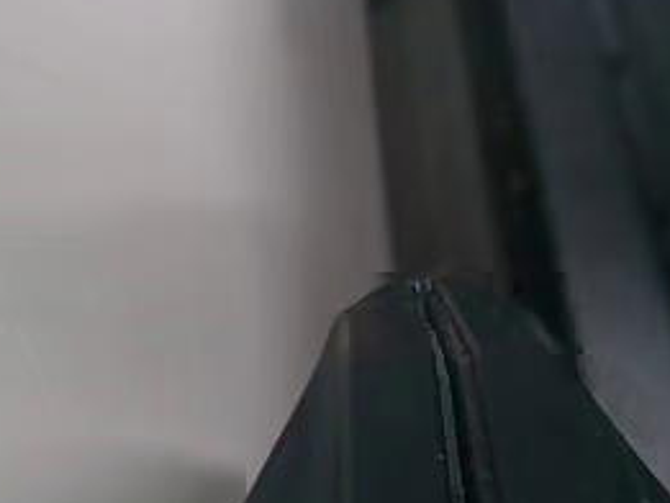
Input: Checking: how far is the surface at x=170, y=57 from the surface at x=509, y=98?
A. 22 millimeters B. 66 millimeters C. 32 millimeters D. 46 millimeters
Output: D
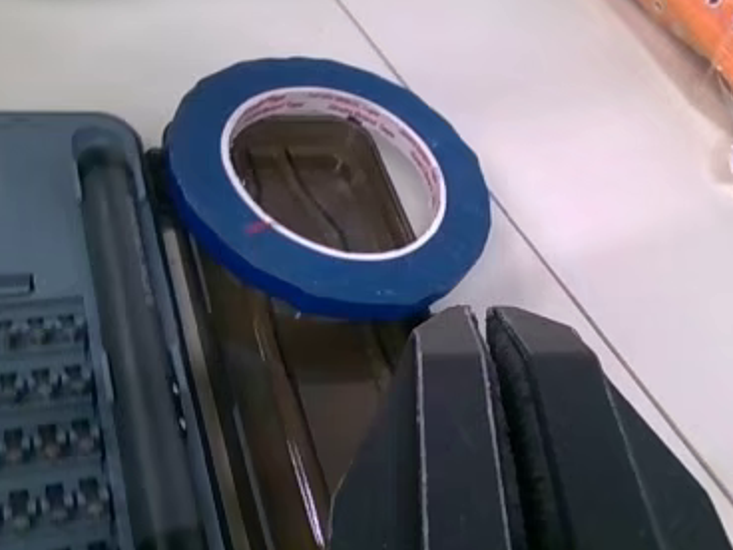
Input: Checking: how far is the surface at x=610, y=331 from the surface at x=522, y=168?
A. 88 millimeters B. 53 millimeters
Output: A
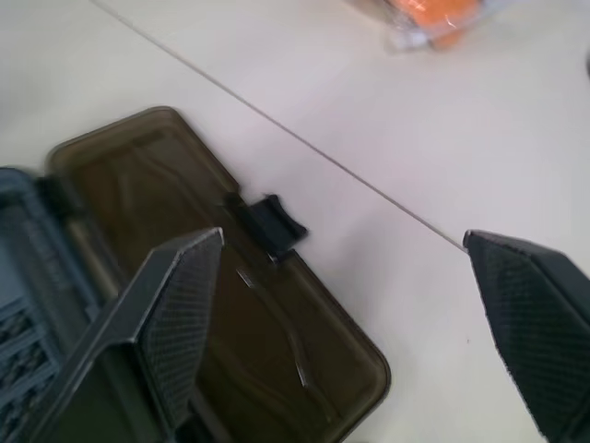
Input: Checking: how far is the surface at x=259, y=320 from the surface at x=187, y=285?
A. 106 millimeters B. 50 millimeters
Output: A
